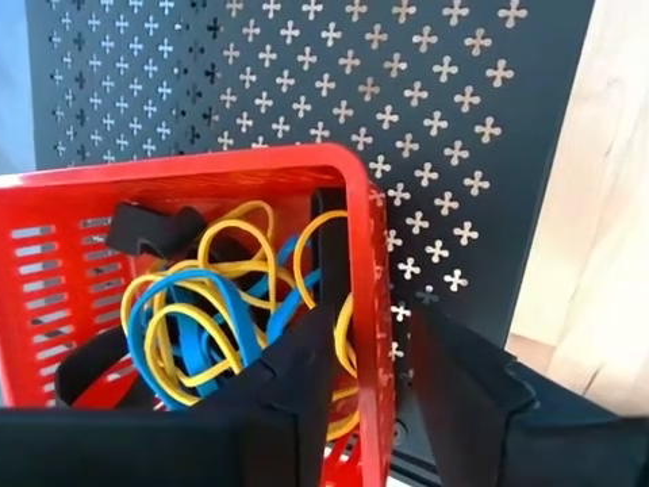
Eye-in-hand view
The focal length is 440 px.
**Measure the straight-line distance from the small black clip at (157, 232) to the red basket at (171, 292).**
2.7 cm.

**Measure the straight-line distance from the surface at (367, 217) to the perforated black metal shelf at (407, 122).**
6.0 cm.

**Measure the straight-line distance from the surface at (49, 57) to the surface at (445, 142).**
18.0 cm.

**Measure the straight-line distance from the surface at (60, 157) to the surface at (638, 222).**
30.7 cm.

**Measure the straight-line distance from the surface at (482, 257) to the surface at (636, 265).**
17.4 cm.

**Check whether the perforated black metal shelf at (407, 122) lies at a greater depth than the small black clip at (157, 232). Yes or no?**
No.

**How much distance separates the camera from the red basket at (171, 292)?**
14.3 cm.

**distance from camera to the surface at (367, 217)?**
9.1 cm.

